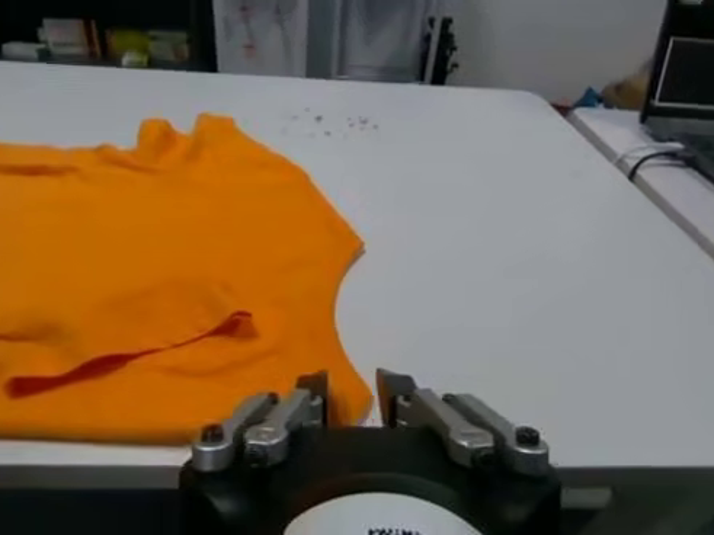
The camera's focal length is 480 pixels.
- What is the depth value of point (x=694, y=69)?
(1) 38.6 cm (2) 100.0 cm (3) 62.1 cm
- (3) 62.1 cm
- Identify the one closer to the camera: point (x=137, y=326) or point (x=474, y=157).
(1) point (x=137, y=326) (2) point (x=474, y=157)
- (1) point (x=137, y=326)
- Please tell me the depth of point (x=610, y=195) as seen from the camera.
(1) 95.2 cm (2) 49.7 cm
- (2) 49.7 cm
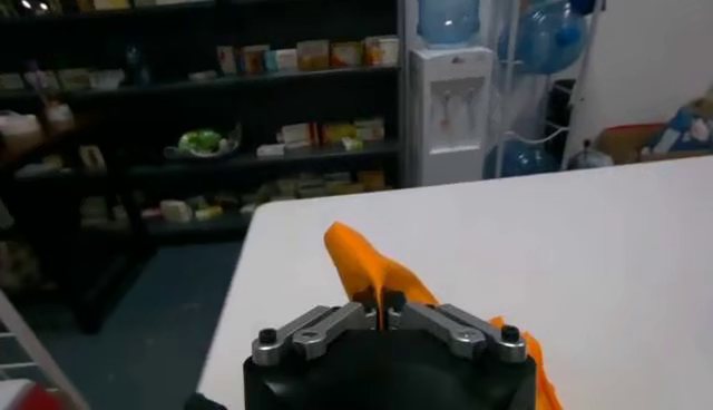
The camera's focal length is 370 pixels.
- What is the depth value of point (x=383, y=164)?
(1) 54.0 cm (2) 207.7 cm (3) 105.9 cm (4) 407.3 cm
- (2) 207.7 cm
- Please tell me the depth of point (x=443, y=164) as seen from the camera.
(1) 173.9 cm (2) 37.0 cm (3) 80.2 cm
- (1) 173.9 cm
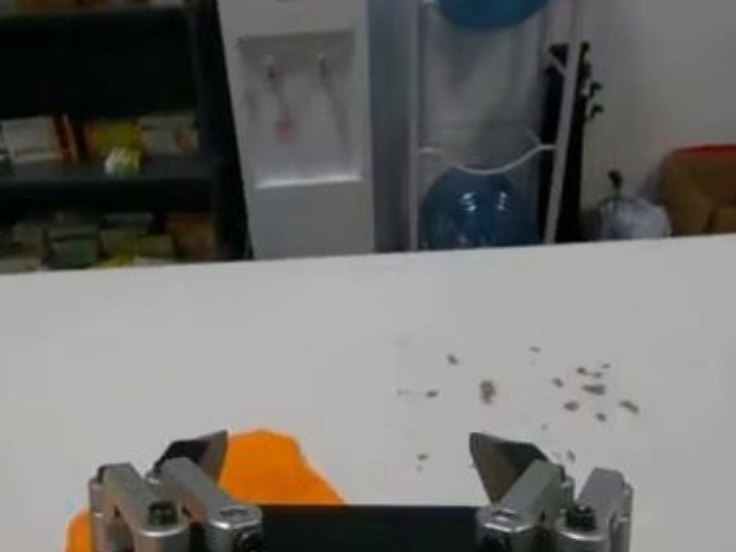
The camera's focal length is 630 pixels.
- What is the depth value of point (x=47, y=207)?
(1) 178.1 cm (2) 126.6 cm (3) 90.1 cm
- (1) 178.1 cm
- Please tell me the depth of point (x=518, y=334) as seen from the camera.
(1) 37.7 cm (2) 77.8 cm (3) 18.2 cm (4) 160.9 cm
- (1) 37.7 cm
